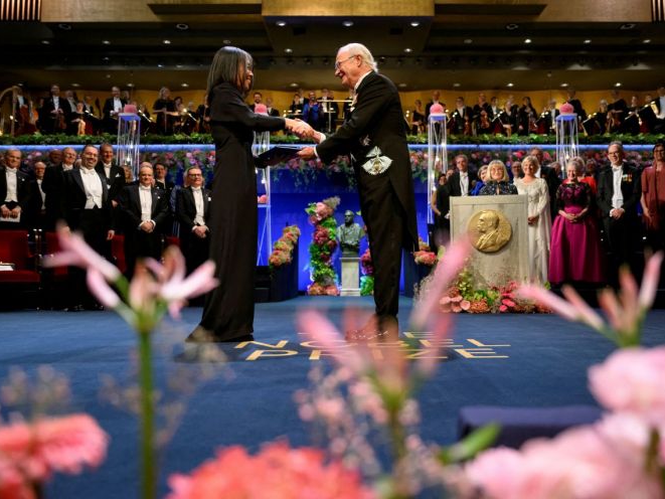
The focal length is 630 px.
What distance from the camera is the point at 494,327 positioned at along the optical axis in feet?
14.3

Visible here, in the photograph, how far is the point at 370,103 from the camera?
3.27 m

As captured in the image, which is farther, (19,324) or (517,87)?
(517,87)

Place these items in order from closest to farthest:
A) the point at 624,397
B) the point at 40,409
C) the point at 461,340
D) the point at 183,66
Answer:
1. the point at 624,397
2. the point at 40,409
3. the point at 461,340
4. the point at 183,66

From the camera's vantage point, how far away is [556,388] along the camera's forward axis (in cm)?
204

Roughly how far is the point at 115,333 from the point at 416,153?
8.17 meters

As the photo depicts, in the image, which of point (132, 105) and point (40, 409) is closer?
point (40, 409)

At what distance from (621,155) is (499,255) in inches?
84.4

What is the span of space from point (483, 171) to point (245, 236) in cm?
477

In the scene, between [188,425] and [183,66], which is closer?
[188,425]

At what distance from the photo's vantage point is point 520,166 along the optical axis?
305 inches

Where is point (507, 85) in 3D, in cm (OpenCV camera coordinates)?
(447, -420, 1616)

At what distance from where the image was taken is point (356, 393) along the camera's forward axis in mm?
304

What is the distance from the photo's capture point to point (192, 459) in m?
1.28

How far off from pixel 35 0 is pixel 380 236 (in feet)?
39.4

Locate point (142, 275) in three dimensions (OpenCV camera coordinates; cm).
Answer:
(-9, 1, 29)

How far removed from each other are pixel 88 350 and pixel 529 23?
11.4 metres

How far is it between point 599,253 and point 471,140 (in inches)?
207

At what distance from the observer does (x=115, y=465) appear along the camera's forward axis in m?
1.26

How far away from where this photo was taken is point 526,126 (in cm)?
1360

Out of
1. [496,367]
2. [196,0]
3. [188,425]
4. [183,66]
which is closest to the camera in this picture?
[188,425]

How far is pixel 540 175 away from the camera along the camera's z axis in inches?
323

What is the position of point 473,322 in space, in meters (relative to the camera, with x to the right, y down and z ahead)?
(1.08, 0.56, 4.86)
